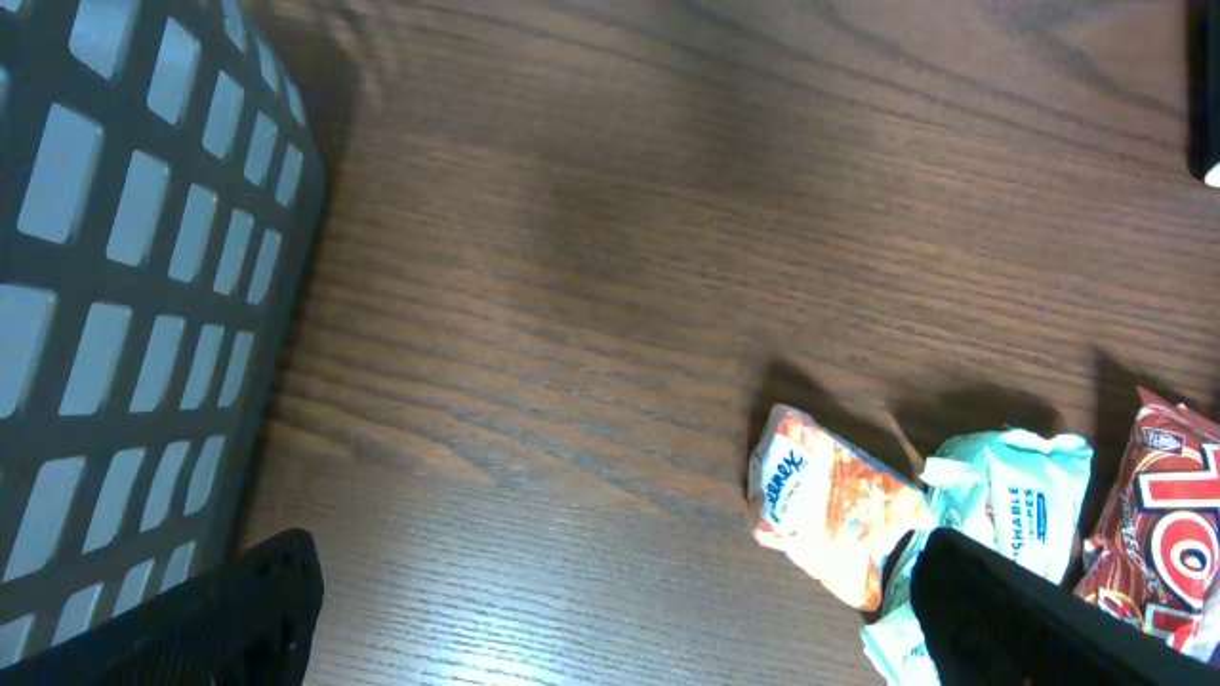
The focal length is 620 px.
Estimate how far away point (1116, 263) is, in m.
0.270
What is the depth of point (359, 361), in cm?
26.0
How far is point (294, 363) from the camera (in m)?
0.259
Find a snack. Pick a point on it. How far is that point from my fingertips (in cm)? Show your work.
Where the fingertips would meet: at (609, 563), depth ~ 9.5 cm
Snack: at (835, 507), depth ~ 21.9 cm
Forward = object depth - fingertip depth = 21.9 - 9.5 = 12.4 cm
Right of the fingertips ~ 7.9 cm
Down from the fingertips ~ 2.4 cm
Total distance = sqrt(forward**2 + right**2 + down**2) = sqrt(12.4**2 + 7.9**2 + 2.4**2) = 14.9 cm
